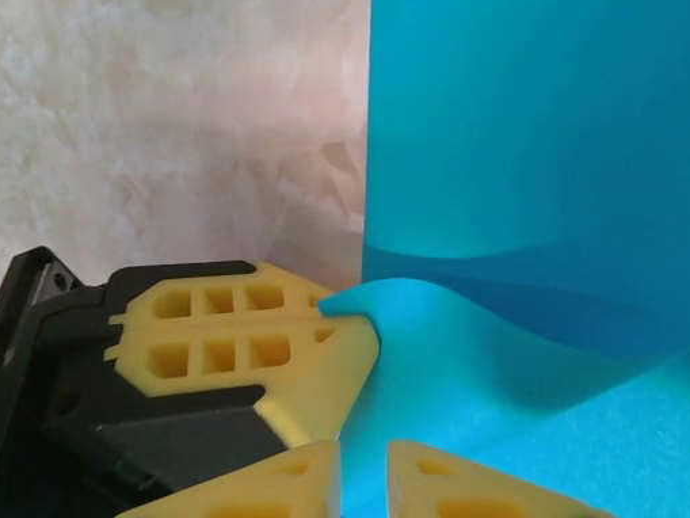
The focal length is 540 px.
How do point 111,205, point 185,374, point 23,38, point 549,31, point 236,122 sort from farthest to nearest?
point 23,38 > point 111,205 > point 236,122 > point 185,374 > point 549,31

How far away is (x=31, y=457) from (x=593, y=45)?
0.455ft

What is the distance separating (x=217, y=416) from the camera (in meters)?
0.112

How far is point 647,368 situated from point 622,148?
4.3cm

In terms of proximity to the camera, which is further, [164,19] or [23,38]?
[23,38]

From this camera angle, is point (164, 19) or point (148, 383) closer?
point (148, 383)

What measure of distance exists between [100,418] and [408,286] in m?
0.072

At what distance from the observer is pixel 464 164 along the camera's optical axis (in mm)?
123

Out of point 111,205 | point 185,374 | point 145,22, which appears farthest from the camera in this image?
point 111,205

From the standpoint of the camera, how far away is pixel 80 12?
0.233 metres

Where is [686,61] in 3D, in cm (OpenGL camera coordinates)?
(5.9, 3.4, -8.9)

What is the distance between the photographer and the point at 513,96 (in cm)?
11.1

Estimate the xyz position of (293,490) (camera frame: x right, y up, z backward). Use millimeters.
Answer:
(-7, -31, -71)

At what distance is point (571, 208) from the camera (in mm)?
108

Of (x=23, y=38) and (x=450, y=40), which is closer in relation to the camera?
(x=450, y=40)

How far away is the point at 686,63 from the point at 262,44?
114 mm

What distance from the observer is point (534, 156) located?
0.111 m

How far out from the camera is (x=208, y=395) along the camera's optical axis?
11.5 centimetres

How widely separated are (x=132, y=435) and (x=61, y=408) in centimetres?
1.8

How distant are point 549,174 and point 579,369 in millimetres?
41

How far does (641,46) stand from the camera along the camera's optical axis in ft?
0.306

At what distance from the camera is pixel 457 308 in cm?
11.9

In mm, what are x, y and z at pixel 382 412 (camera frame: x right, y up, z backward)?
(9, -38, -132)
